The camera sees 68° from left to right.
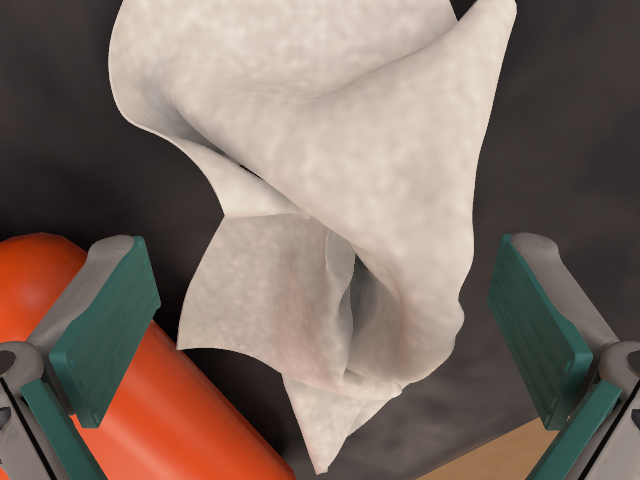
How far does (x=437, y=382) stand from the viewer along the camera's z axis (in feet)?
0.714

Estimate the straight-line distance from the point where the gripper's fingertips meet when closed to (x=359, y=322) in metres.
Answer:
0.035

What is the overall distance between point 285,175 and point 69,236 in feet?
0.348

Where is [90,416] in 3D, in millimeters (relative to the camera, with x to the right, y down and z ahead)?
(-50, 39, 104)

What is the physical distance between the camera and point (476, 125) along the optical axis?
4.12 inches

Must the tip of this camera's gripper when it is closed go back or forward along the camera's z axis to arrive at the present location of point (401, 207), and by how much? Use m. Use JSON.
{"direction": "back", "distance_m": 0.032}

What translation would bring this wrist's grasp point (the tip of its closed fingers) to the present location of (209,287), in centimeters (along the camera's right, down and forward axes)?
(-4.4, 1.1, 5.1)

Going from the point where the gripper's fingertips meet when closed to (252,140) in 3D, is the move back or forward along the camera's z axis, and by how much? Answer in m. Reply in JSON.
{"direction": "back", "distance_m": 0.018}

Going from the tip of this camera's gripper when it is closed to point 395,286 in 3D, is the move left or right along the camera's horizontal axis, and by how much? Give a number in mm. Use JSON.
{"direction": "right", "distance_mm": 19}

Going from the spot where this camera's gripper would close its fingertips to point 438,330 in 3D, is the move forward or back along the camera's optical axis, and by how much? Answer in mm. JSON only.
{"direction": "back", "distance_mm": 24}

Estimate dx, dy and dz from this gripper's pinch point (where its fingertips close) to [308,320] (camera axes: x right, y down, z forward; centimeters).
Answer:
(-0.4, 2.0, 2.8)

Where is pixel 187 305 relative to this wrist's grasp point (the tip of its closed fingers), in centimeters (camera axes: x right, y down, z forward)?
(-5.2, 1.8, 5.1)

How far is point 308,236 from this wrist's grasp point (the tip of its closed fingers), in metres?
0.029

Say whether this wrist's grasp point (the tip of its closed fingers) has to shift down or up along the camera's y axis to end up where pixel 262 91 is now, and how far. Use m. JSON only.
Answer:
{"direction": "up", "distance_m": 0.047}

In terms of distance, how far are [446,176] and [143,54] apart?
94 mm

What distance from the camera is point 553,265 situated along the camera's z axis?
0.115m

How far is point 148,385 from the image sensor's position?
169 mm

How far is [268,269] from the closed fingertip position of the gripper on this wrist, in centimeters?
5.0

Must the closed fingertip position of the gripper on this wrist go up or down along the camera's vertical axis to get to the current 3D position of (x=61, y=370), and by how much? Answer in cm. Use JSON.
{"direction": "down", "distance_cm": 1.8}

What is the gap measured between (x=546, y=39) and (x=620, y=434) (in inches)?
4.21
